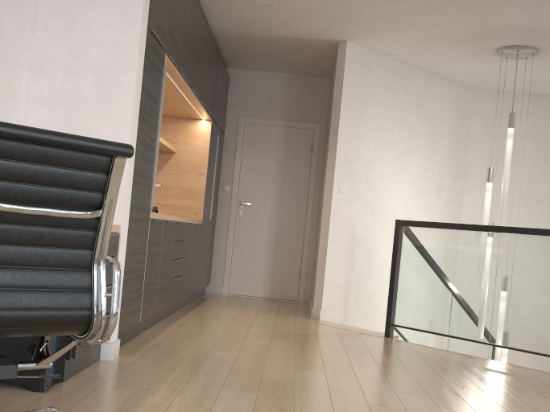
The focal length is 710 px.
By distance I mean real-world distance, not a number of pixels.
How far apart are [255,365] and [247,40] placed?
406 centimetres

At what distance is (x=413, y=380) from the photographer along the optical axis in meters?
4.19

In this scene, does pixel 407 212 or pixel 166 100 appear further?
pixel 407 212

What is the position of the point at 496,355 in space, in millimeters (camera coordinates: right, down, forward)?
(2090, 1411, 6719)

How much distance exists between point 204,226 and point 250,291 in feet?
4.31

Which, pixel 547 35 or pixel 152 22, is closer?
pixel 152 22

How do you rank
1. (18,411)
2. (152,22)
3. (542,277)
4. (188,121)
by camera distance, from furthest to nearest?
(188,121) > (542,277) > (152,22) > (18,411)

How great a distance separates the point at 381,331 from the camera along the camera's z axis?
295 inches

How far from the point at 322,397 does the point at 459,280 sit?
2.46 metres

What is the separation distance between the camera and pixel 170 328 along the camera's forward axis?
5.31 metres

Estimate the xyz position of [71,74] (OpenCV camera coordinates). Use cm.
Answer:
(-113, -73, 397)

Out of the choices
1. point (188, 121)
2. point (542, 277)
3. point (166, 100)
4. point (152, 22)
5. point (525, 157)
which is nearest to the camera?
point (152, 22)

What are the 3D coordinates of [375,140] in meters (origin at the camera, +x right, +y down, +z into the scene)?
(1.02, -0.66, 7.30)

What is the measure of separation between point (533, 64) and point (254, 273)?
3.79 meters

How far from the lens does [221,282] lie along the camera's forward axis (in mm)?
8474

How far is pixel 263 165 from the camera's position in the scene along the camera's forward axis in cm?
852

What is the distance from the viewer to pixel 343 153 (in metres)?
6.97

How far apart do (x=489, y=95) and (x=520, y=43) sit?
1979 mm

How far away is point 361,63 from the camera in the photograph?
7094 mm

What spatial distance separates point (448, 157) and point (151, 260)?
14.7ft

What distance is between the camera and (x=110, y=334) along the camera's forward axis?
2102mm

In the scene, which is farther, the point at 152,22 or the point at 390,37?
the point at 390,37

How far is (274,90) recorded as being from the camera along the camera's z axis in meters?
8.55
